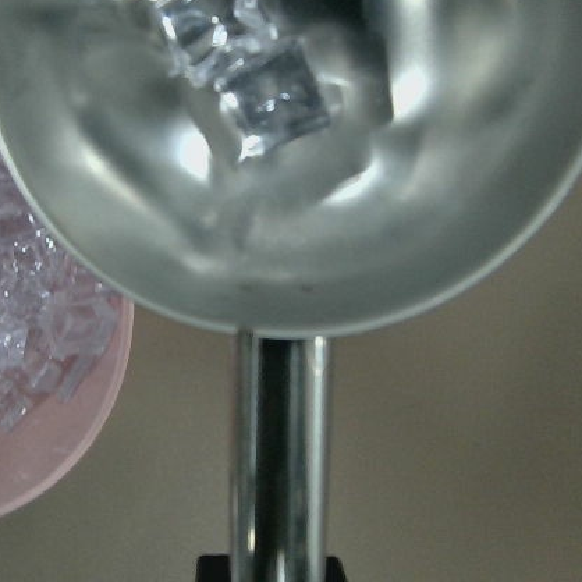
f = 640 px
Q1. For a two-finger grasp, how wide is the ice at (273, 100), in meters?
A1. 0.019 m

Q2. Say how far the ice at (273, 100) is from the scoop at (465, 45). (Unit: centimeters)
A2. Roughly 4.2 cm in a straight line.

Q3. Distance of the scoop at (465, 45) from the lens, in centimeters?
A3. 13.5 cm from the camera.

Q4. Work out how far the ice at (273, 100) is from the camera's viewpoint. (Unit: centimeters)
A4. Close to 13.6 cm.

